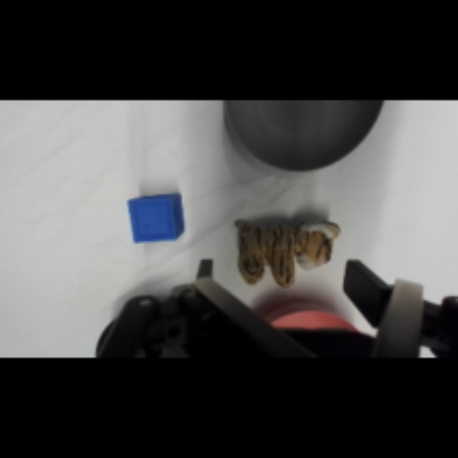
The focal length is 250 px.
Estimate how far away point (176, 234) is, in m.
0.319
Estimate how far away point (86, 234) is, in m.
0.366
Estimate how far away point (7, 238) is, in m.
0.368
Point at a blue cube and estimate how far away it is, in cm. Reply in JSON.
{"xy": [156, 217], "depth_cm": 31.1}
